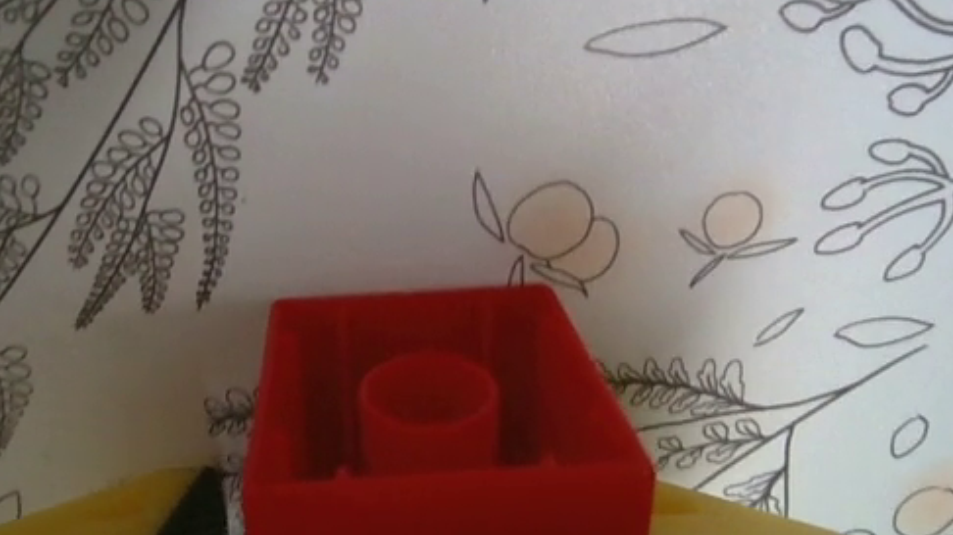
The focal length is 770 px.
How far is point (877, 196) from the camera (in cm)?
8.4
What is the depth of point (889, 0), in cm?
7.6
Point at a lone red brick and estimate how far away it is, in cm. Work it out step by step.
Pixel: (448, 514)
Edges: (244, 487), (653, 487)
Span in pixels = 653 - 244 = 409 px
Real span ≈ 3.1 cm
Distance from the camera = focal length × real span / span in pixels = 770 × 3.1 / 409 = 5.8 cm
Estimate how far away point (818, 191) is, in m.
0.083
